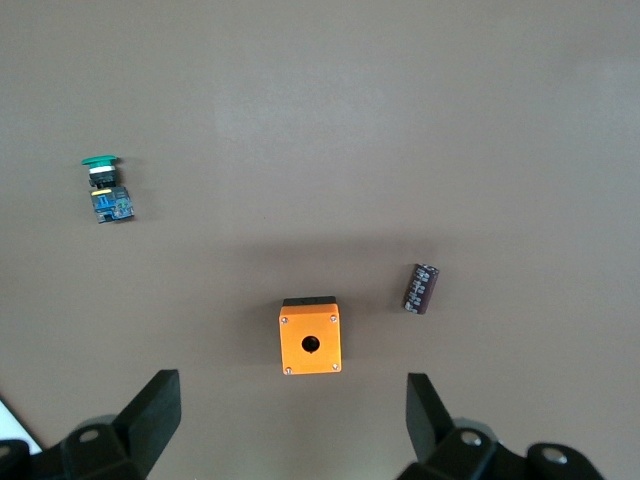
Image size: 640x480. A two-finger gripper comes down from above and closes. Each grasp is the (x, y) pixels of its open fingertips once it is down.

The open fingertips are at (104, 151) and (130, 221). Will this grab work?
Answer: Yes

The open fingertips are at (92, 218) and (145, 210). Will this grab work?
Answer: Yes

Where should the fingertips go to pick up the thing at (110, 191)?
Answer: [[108, 151], [124, 222]]

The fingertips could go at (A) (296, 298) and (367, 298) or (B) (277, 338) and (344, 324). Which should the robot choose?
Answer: B

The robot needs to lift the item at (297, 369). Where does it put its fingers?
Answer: [[275, 335], [345, 331]]

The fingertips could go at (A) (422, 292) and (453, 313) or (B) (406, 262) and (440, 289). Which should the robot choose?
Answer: B

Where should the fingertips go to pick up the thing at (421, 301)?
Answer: [[401, 281], [436, 291]]

